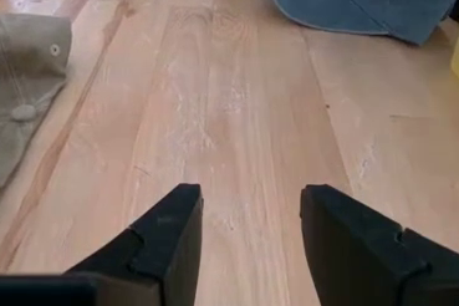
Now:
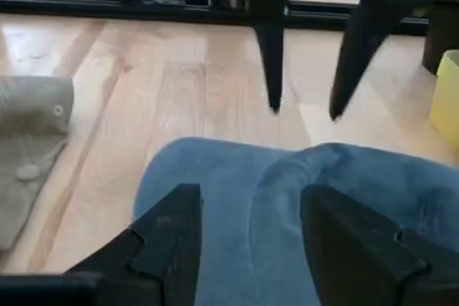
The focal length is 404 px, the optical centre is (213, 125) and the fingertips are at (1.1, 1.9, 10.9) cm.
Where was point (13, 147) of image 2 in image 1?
[8, 87]
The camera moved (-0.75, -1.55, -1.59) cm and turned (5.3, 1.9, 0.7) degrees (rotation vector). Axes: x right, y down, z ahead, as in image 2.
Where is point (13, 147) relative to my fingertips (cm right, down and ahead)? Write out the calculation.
Match in image 1: (8, 87)
Lens distortion: small
Corrected for the turn = (8, 87) rotated by (-5.3, -1.9, -0.7) degrees = (-8, 127)
Disparity in x = -8 - 13 = -21 px
Pixels from centre = -8 - 213 = -221 px
Depth = (focal length × move right - pixels from centre × move ahead) / disparity = (404 × (-0.75) - (-221) × (-1.59)) / (-21) = (-303 - 351.39) / (-21) = -654.39 / (-21) = 31.2 cm
Right of the camera = (x - centre x) × depth / focal length = (13 - 213) × 31.2 / 404 = -15.4 cm
Down from the camera = (y - centre y) × depth / focal length = (147 - 125) × 31.2 / 404 = 1.7 cm
From the fingertips = (right, down, depth) - fingertips = (-15.4, 1.7, 31.2) - (1.1, 1.9, 10.9) = (-16.5, -0.2, 20.3) cm
Would closing now pinch that exact spot? no
